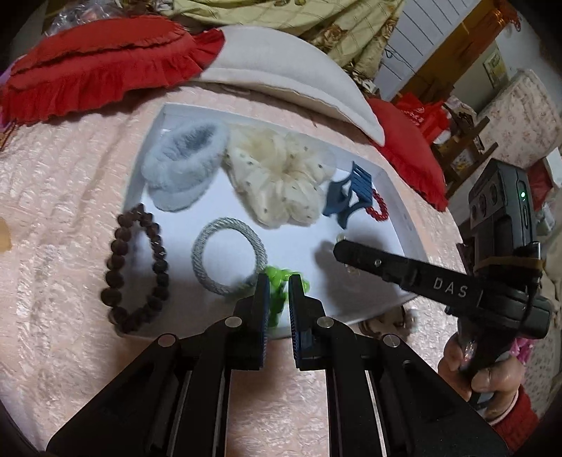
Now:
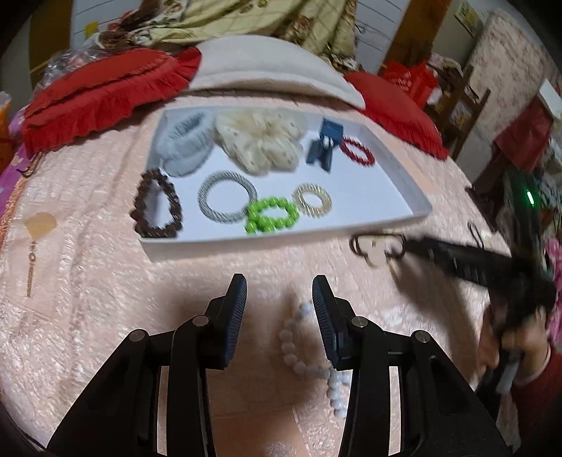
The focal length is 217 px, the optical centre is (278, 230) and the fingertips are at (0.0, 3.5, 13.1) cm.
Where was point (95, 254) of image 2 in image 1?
[57, 315]
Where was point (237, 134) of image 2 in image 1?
[252, 164]
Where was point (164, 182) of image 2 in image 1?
[148, 225]
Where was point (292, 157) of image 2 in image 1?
[313, 210]
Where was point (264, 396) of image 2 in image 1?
out of view
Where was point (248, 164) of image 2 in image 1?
[260, 211]
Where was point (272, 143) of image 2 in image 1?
[294, 189]
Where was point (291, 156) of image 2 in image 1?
[313, 209]
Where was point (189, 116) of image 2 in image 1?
[195, 127]
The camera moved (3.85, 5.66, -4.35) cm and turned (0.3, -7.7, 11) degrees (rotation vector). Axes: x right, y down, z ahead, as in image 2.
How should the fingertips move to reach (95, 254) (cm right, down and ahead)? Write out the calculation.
Match in image 1: (57, 315)
Lens distortion: too large to triangulate
Depth by eye ~ 13.6 cm
Right of the camera ~ -15.7 cm
Down from the camera ~ 2.1 cm
Offset = (right, down, depth) - fingertips = (-15.7, 2.1, 13.6) - (0.0, 3.5, 13.1) = (-15.7, -1.4, 0.5) cm
Between the fingers? no
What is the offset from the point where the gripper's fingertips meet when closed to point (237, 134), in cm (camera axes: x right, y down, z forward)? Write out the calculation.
Match in image 1: (252, 164)
Lens distortion: too large to triangulate
Depth by eye ~ 22.3 cm
Right of the camera ~ -4.5 cm
Down from the camera ~ -10.8 cm
Offset = (right, down, depth) - fingertips = (-4.5, -10.8, 22.3) - (0.0, 3.5, 13.1) = (-4.5, -14.3, 9.2) cm
Between the fingers? no
